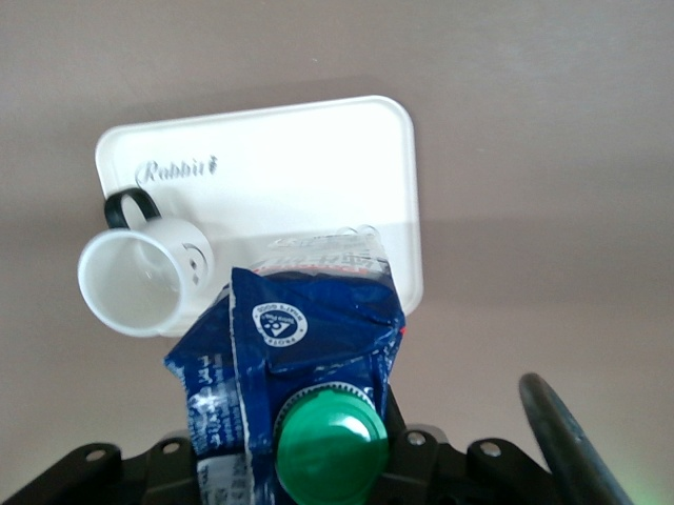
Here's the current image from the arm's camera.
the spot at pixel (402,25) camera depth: 35.6 cm
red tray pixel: no red tray in view
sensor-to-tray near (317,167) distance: 39.1 cm
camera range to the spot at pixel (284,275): 14.4 cm
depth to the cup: 41.5 cm
